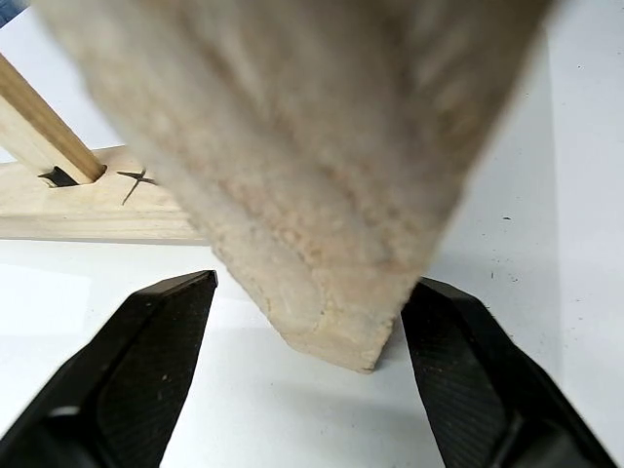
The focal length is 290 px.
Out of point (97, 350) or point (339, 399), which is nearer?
point (97, 350)

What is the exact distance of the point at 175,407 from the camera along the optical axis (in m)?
0.074

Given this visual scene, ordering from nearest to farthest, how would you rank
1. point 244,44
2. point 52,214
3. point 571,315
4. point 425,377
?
point 244,44 < point 425,377 < point 571,315 < point 52,214

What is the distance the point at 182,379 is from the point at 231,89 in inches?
2.76

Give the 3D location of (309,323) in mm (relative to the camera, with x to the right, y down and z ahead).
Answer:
(-1, 20, 86)

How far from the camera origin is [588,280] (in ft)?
0.341

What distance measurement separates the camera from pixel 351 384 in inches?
4.05

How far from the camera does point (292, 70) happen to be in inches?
2.09

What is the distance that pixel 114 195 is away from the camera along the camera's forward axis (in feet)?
0.434

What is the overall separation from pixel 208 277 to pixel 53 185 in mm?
115

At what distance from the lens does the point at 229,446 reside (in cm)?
10.2

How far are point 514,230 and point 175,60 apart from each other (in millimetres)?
124

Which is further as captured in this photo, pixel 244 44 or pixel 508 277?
pixel 508 277

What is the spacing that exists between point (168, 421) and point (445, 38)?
100 millimetres

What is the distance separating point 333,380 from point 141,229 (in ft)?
0.339

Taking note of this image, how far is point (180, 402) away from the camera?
0.252 ft

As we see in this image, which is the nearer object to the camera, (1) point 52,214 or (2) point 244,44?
(2) point 244,44

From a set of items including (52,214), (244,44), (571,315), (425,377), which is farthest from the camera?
(52,214)

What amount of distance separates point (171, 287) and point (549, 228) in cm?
13.4

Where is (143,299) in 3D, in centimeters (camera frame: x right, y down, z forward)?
(-3.8, 1.0, 6.8)

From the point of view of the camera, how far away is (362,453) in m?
0.093

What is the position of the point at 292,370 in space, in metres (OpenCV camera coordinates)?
(-0.007, 0.042, 0.109)

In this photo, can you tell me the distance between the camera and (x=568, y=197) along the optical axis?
11.8cm
